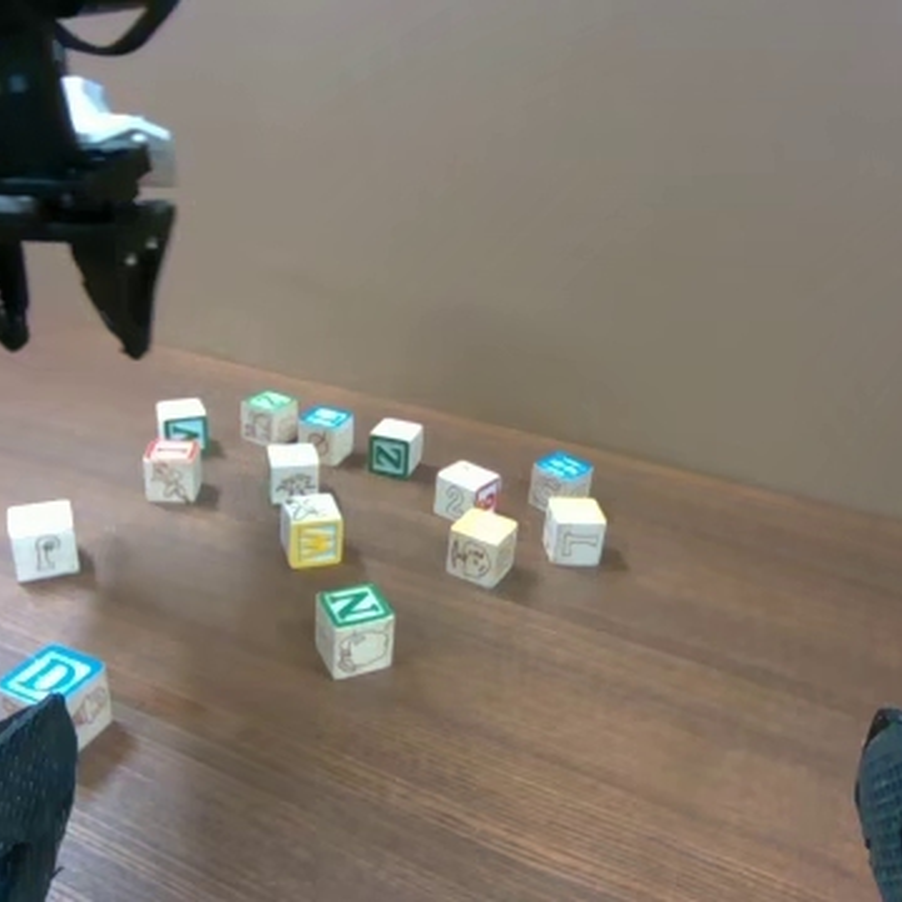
Tell me the sideways offset of the pale cube seen at x=311, y=517 relative to the end effector.
Options: 89 mm to the left | 89 mm to the right
-> 89 mm to the left
The pale block seen at x=61, y=672 left of the gripper?
Options: No | Yes
-> Yes
The aeroplane cube seen at x=357, y=617 is how far from the camera?
Options: 373 mm | 684 mm
-> 373 mm
